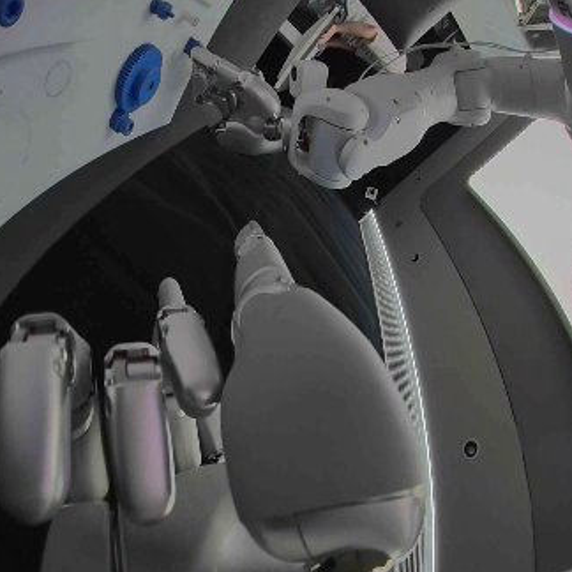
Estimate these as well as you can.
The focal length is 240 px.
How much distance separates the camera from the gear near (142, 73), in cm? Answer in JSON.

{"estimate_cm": 16.4}

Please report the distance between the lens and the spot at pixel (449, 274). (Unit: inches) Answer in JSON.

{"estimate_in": 71.8}

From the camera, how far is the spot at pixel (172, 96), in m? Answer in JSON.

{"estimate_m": 0.281}

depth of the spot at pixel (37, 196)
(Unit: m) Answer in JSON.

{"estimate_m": 0.133}

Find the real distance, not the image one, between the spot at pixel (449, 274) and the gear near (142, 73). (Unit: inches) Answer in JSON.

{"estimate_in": 88.6}

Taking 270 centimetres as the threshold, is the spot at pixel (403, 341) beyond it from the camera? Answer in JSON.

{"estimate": false}

